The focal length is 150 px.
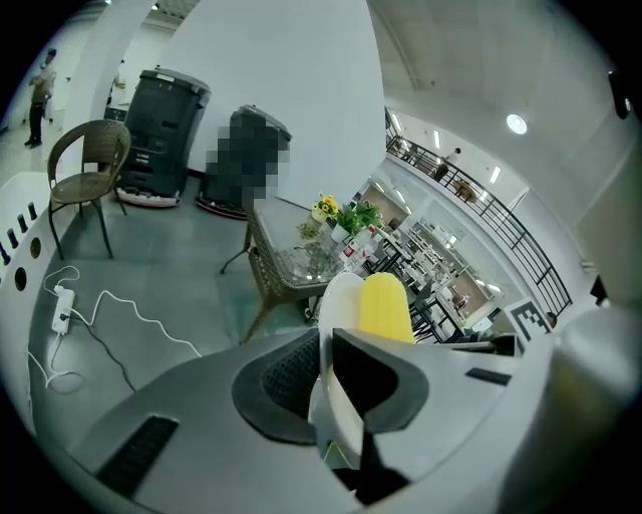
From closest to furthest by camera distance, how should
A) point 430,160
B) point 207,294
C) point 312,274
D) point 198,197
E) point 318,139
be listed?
point 312,274, point 207,294, point 198,197, point 318,139, point 430,160

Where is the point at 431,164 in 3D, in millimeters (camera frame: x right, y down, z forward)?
(3488, -2951, 3825)

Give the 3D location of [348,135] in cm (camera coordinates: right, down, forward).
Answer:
(42.9, -204.3, 215.0)

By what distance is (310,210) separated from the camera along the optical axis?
1072mm

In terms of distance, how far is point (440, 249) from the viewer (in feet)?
12.704

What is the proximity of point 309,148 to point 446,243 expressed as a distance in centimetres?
441.9

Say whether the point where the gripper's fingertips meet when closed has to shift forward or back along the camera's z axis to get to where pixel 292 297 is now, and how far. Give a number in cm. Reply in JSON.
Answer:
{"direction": "forward", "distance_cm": 34.3}

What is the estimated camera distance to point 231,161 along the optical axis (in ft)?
3.546

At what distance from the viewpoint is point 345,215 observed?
2.777 feet

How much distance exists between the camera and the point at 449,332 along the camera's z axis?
201.4 cm

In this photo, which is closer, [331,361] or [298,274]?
[331,361]

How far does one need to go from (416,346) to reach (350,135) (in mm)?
3012

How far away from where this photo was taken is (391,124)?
3.934 m

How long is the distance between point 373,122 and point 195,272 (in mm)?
3366

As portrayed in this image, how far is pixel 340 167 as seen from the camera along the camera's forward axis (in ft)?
8.668

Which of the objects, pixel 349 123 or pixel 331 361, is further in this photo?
pixel 349 123

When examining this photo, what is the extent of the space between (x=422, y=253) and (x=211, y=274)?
16.251ft

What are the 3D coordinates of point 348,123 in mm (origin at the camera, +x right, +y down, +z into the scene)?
(410, -2134, 1983)

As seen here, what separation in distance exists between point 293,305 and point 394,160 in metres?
5.560

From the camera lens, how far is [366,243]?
68.1 centimetres

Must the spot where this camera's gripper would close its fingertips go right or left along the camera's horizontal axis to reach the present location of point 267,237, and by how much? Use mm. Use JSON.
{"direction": "left", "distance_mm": 205}

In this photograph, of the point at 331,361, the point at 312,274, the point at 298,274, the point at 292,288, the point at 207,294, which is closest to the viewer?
the point at 331,361

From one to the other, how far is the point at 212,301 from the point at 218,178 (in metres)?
1.079

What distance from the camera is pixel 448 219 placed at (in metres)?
3.648

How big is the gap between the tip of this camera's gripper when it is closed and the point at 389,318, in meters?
0.056

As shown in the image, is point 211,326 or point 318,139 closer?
point 211,326

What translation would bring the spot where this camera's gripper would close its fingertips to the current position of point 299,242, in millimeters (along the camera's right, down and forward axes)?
(-113, -113, 557)
